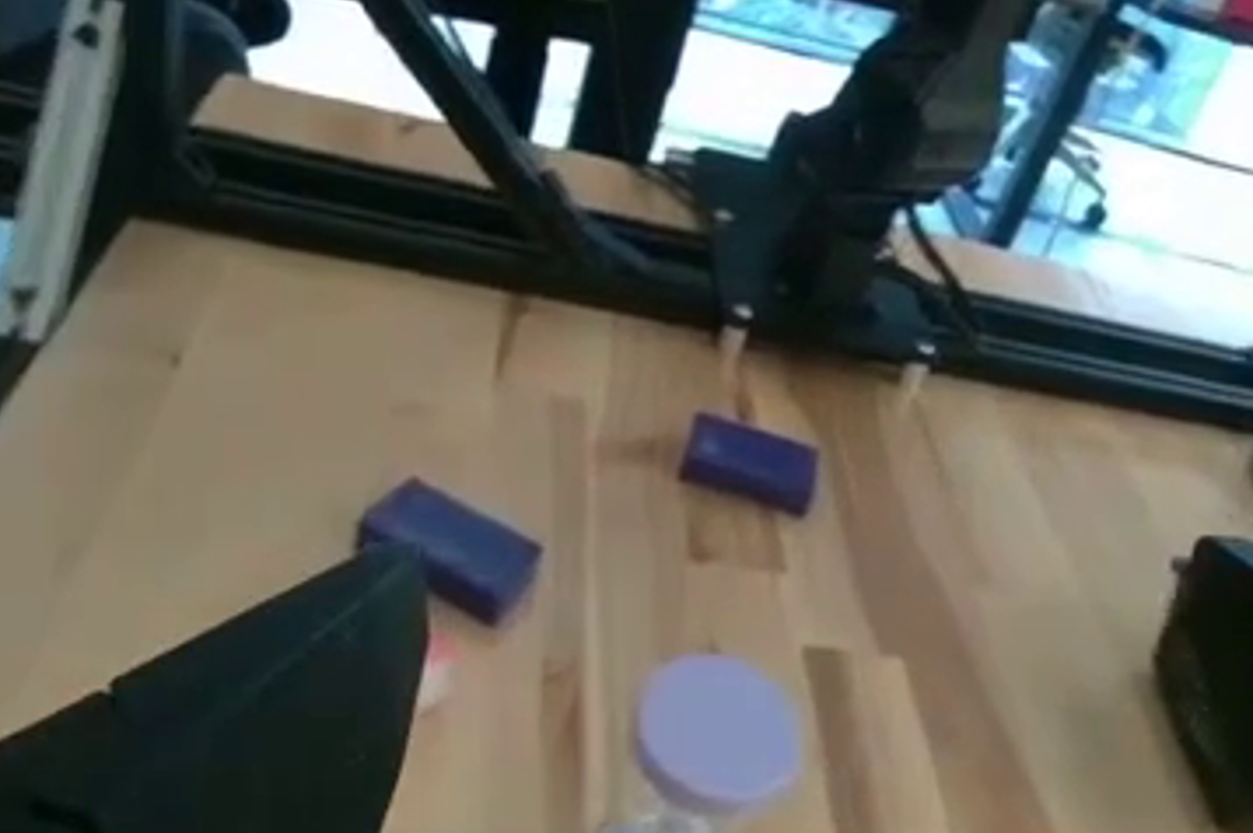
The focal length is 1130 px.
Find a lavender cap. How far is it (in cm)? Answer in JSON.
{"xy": [719, 726], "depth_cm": 28.7}
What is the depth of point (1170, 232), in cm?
342.8
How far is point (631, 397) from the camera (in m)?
0.559
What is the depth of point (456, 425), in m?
0.504
